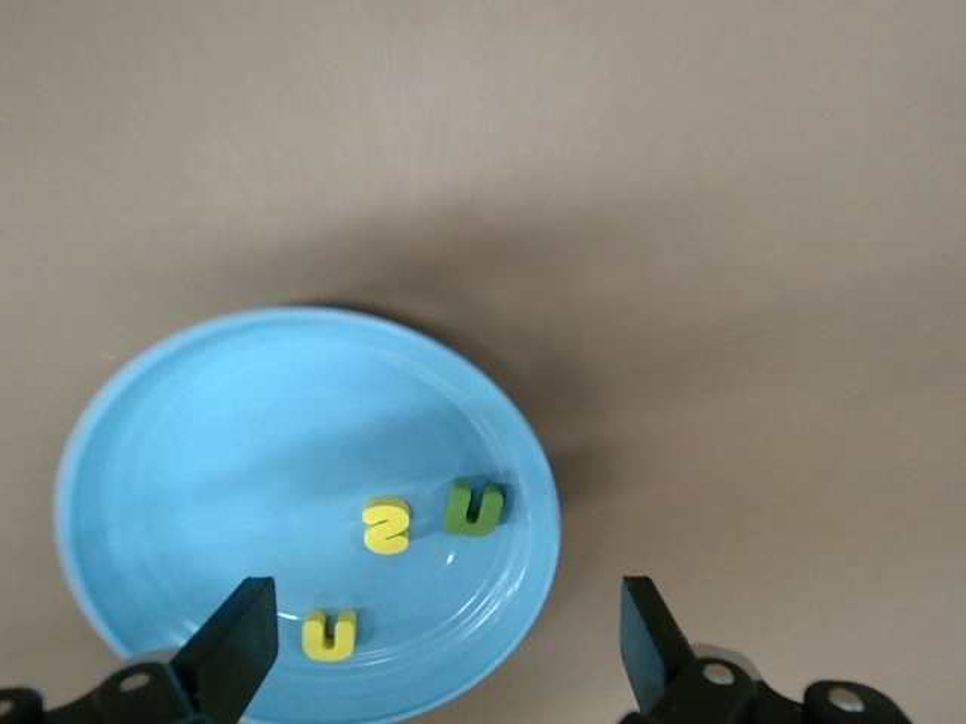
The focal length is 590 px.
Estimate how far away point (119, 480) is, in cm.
23.3
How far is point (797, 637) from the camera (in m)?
0.31
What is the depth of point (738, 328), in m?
0.25
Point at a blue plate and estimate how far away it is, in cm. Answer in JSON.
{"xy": [227, 460], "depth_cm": 24.3}
